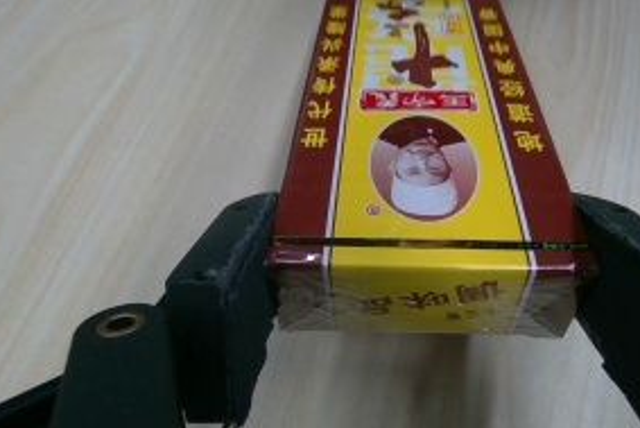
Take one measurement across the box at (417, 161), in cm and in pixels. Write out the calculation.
True span ≈ 5.1 cm
Edges: (290, 159), (559, 164)
Span in the image = √((559 − 290)² + (164 − 159)²) = 269 px
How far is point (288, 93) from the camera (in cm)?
17.7
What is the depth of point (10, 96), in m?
0.176
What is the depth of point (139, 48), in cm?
18.7
